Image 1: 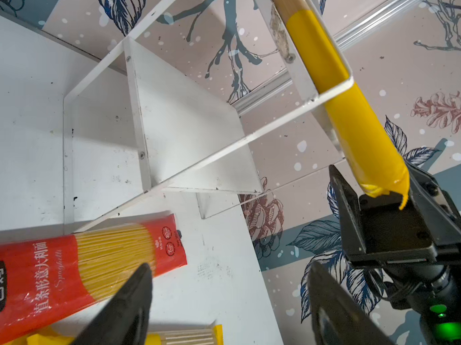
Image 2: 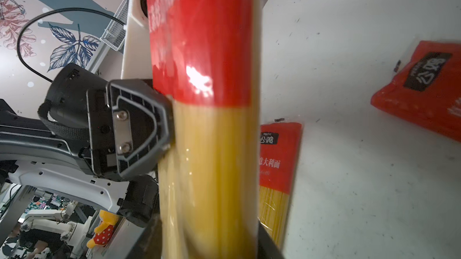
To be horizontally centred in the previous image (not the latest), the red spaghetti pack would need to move right.
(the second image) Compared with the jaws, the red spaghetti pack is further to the right in the image.
